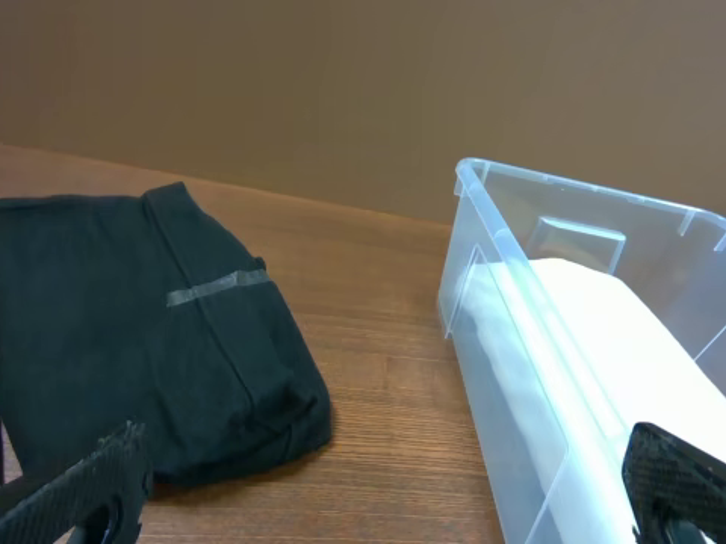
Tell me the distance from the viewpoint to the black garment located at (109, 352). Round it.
27 cm
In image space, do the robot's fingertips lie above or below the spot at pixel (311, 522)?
above
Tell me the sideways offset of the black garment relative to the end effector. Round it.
left: 16 cm
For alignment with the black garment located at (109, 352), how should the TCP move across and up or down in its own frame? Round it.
left: 16 cm; down: 9 cm
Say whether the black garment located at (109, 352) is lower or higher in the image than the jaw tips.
higher
